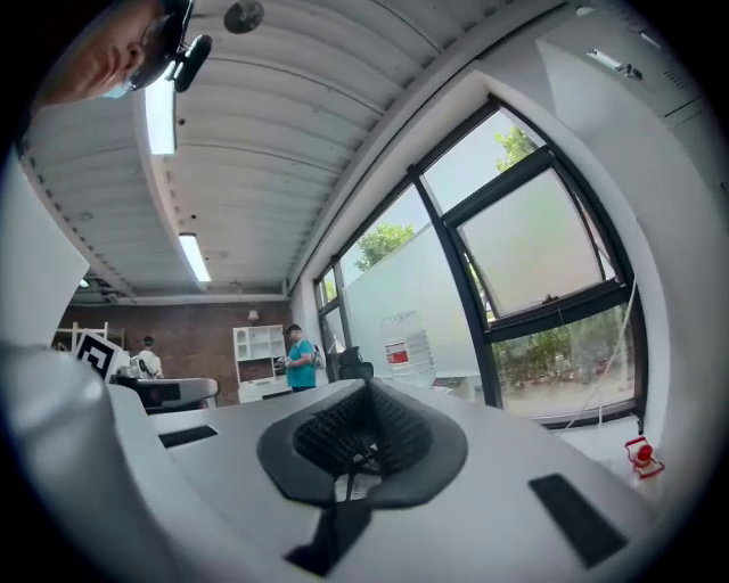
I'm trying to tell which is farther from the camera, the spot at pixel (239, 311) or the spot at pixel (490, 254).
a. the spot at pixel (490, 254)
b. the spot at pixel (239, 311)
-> b
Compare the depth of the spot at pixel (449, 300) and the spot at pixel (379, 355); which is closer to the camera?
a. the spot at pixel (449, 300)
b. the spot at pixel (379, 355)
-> a
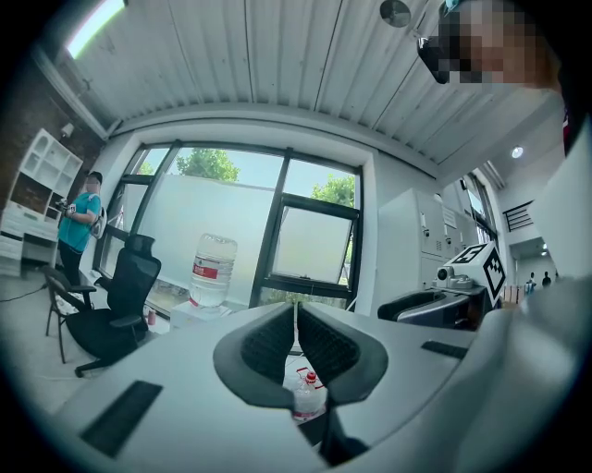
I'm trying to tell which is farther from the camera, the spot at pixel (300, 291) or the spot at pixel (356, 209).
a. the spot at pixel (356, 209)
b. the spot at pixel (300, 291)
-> a
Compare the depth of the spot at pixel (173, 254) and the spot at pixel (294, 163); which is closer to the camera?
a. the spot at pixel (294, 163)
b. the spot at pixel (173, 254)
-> b
